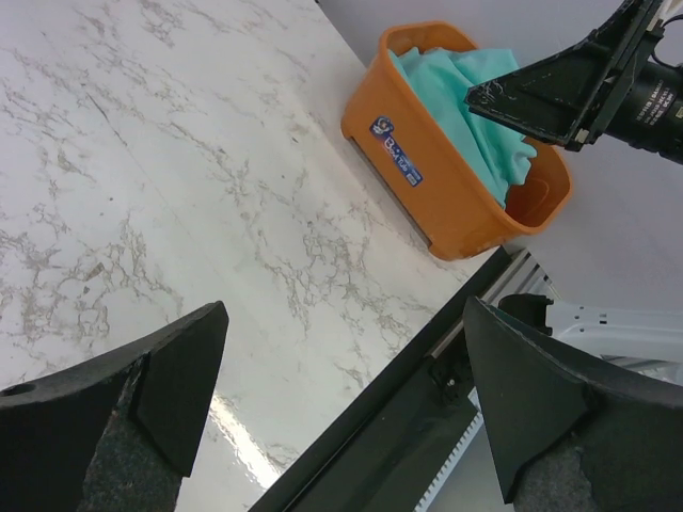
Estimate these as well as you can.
Could you tell me how far apart the spot at pixel x=470, y=422 and the spot at pixel x=89, y=418 really are (mm)? 621 mm
What depth does the camera see the spot at pixel x=249, y=181 at (mm)? 589 mm
What's the depth to the spot at pixel x=88, y=298 (mm)? 430 mm
please estimate depth for the spot at pixel x=89, y=418
Measure in mm. 71 mm
Tell me how far into the scene the spot at pixel x=444, y=424 sits, measured from the camera. Measure in mm. 585 mm
From where this photo was taken, how far away is the spot at pixel x=628, y=318 (mm)? 510 mm
How far into the scene is the spot at pixel x=332, y=436, counting from the camera (mm)? 503 mm
